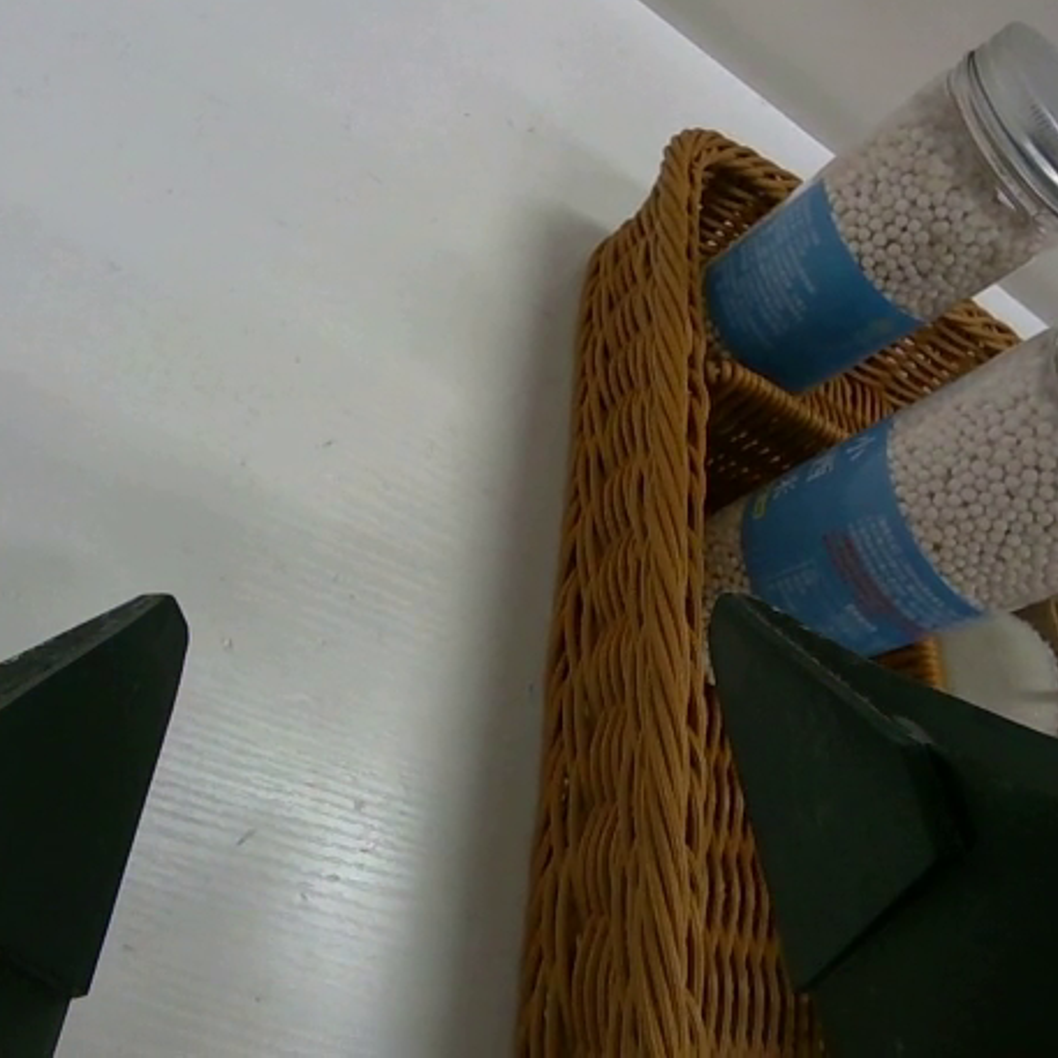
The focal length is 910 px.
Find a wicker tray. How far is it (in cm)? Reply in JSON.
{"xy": [651, 943], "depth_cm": 18.0}
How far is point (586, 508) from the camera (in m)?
0.278
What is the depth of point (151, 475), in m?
0.229
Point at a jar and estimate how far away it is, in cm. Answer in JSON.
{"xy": [1001, 160], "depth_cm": 23.0}
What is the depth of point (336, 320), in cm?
28.2
